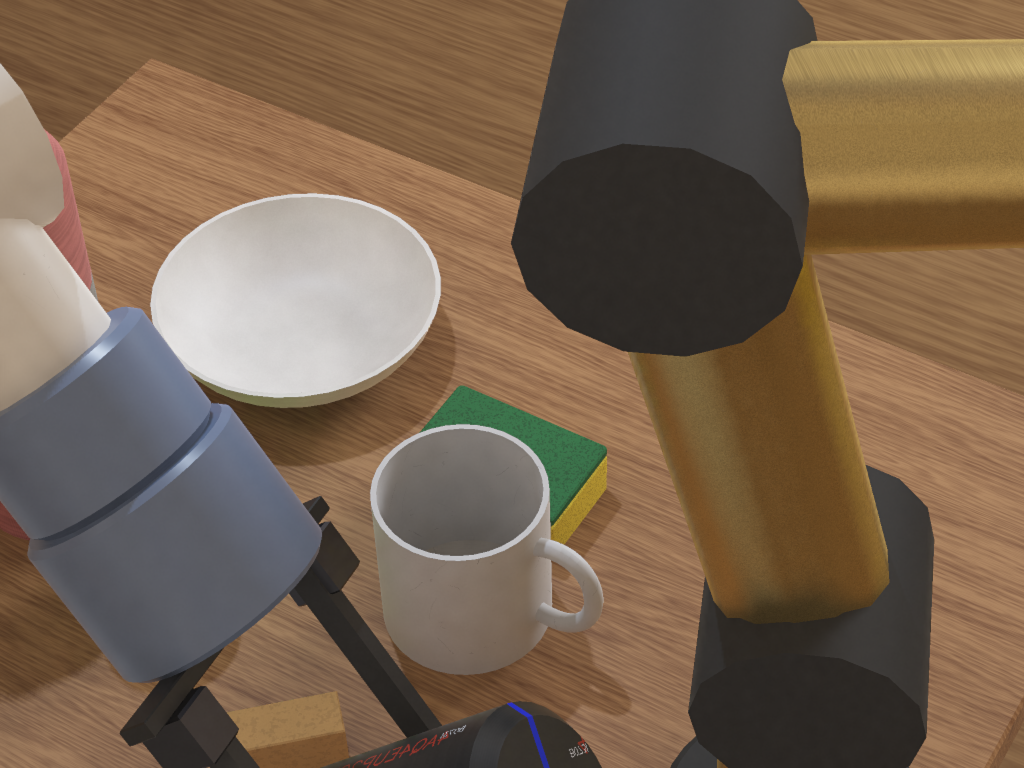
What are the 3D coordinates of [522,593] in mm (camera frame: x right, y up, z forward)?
(5, -107, 1180)

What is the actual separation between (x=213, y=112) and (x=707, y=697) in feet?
2.322

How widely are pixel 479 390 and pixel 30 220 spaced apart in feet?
2.230

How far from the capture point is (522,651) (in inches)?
47.80

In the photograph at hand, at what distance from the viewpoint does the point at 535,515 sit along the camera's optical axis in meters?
1.217

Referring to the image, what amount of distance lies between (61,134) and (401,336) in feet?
4.864

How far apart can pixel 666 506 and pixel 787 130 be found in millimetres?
529

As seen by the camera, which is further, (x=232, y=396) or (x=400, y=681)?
(x=232, y=396)

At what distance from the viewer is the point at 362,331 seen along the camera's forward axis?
54.36 inches

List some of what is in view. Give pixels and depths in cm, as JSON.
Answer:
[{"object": "bowl", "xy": [296, 299], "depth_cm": 140.1}, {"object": "mug", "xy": [464, 515], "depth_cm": 125.3}]

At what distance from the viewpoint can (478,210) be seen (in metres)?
1.457

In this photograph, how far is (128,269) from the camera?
4.690ft

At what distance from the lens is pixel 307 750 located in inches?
45.53

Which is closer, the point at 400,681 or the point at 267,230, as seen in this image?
the point at 400,681

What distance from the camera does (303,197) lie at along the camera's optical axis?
1.406 metres

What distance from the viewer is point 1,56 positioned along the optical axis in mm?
2848

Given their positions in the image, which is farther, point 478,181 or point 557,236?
point 478,181

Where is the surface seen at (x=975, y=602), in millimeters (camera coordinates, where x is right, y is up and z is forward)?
(248, -117, 1234)
